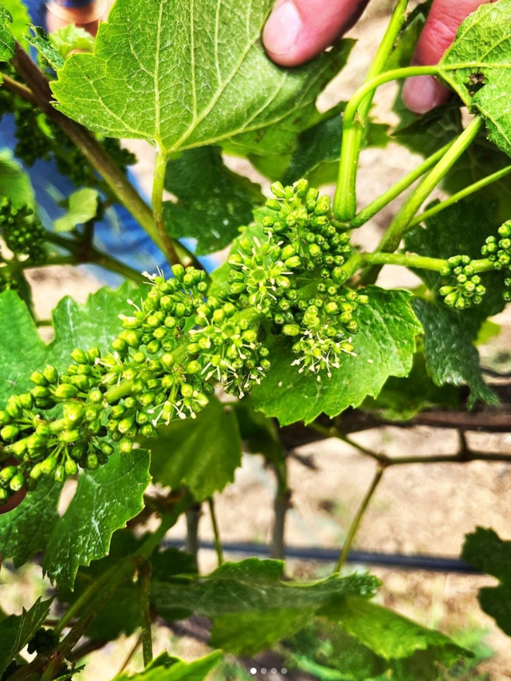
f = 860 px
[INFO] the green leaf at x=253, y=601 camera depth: 36.6 cm
